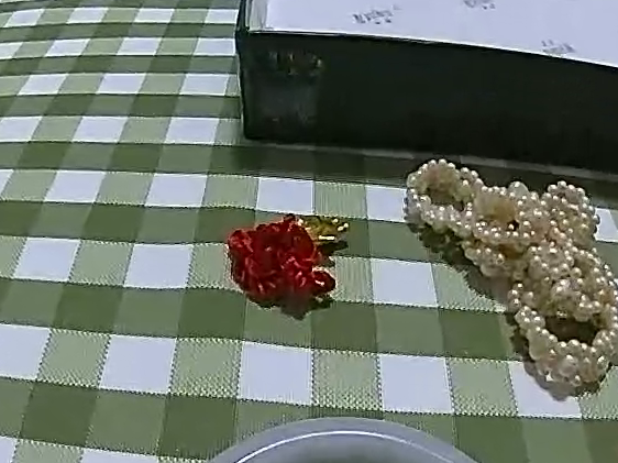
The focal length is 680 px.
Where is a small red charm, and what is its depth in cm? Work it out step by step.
Location: (273, 260)
Edge pixels: (233, 276), (323, 251)
Span in pixels = √((323 − 233)² + (276 − 251)²) = 93 px
True span ≈ 2.1 cm
Distance from the camera = focal length × true span / span in pixels = 680 × 2.1 / 93 = 15.4 cm
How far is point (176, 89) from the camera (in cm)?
21.0
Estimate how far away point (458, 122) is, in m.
0.177
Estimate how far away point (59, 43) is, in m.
0.237
